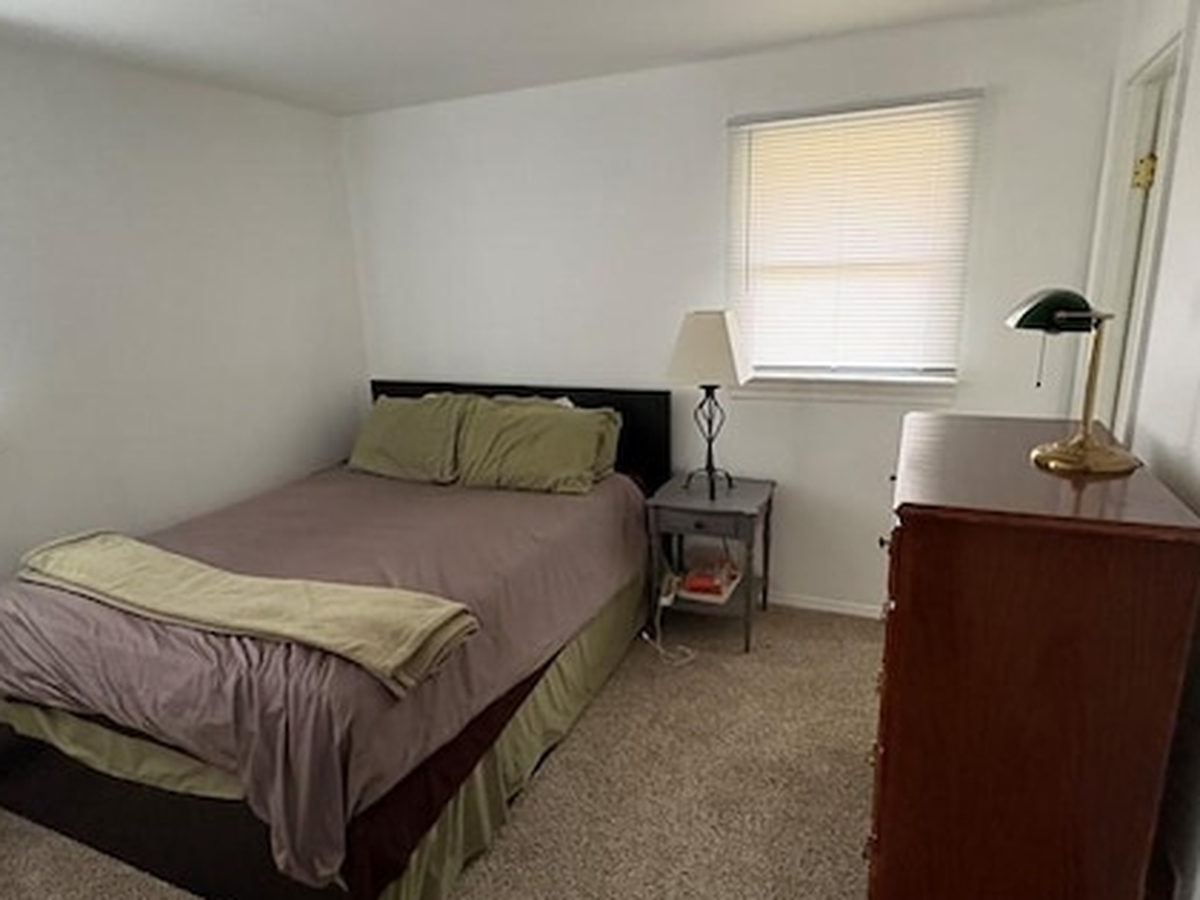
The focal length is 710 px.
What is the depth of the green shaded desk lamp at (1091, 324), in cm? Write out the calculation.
Edges: (1050, 288), (1089, 478)
True size ≈ 37.8 cm
Apparent size = √((1089 − 1050)² + (478 − 288)²) = 194 px
Depth = focal length × true size / apparent size = 710 × 37.8 / 194 = 138.3 cm
